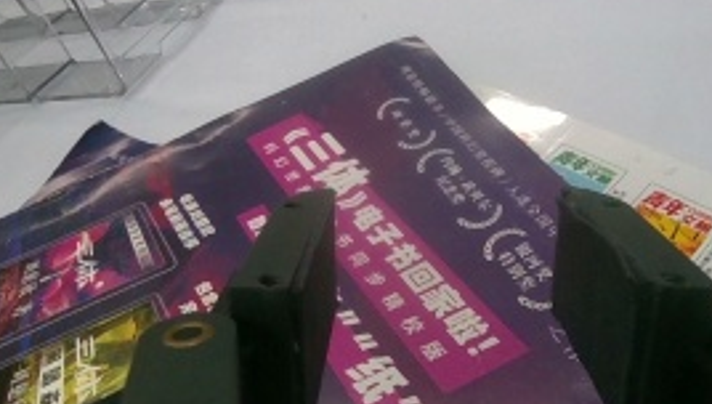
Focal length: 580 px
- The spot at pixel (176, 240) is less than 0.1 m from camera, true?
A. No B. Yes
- A
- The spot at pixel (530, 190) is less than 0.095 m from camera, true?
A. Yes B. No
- B
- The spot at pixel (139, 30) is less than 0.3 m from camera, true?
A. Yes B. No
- B
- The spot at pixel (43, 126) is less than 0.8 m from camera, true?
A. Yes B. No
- A
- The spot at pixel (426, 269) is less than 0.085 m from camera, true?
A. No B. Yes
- A
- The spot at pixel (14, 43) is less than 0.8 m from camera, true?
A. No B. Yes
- B
